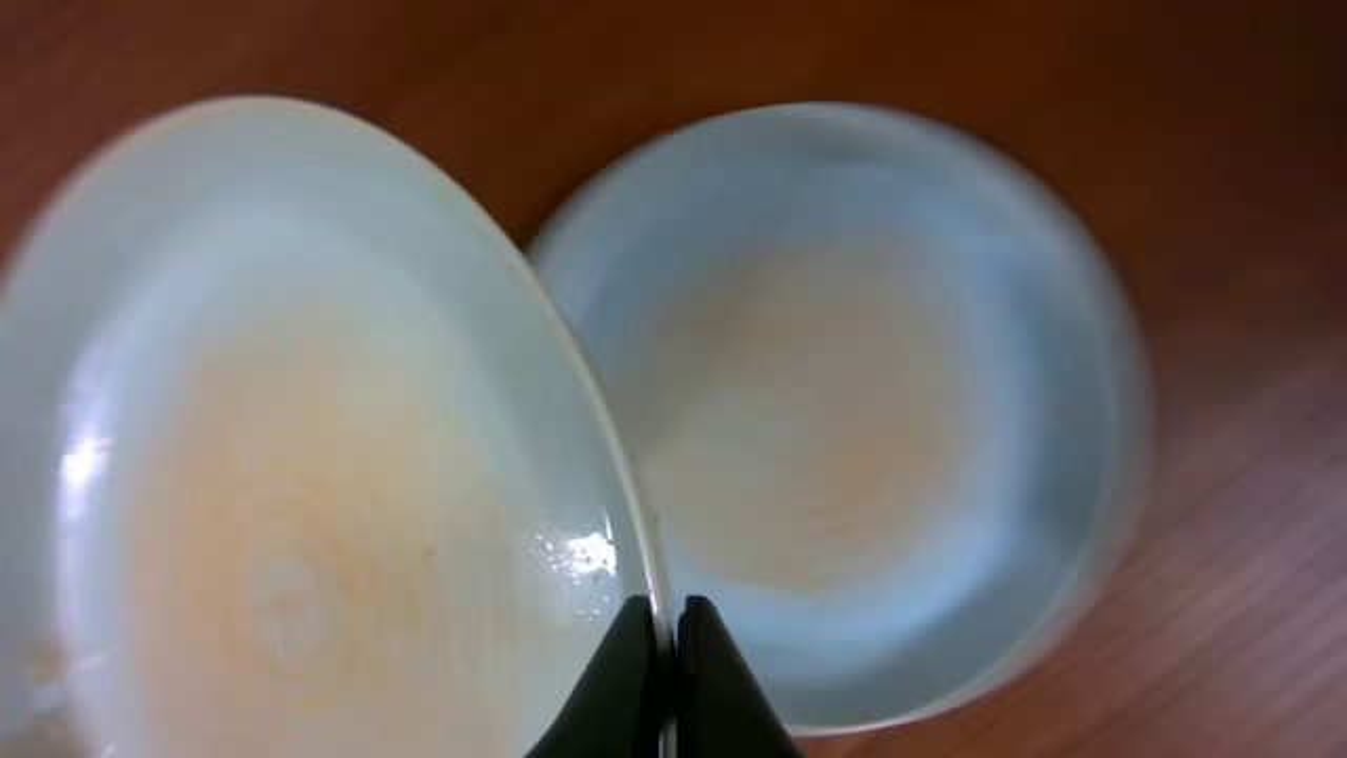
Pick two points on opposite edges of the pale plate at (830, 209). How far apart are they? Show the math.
Real size ≈ 19.7 cm
Edges: (757, 110), (996, 686)
Size in the image = √((996 - 757)² + (686 - 110)²) = 624 px
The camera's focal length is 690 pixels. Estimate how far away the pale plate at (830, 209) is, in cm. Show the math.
Distance = focal length · real size / size in the image = 690 · 19.7 / 624 = 21.8 cm
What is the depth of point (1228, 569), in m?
0.197
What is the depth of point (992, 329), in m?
0.213
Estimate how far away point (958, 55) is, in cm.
22.6
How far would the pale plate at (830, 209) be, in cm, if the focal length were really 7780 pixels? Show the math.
Distance = focal length · real size / size in the image = 7780 · 19.7 / 624 = 245.6 cm
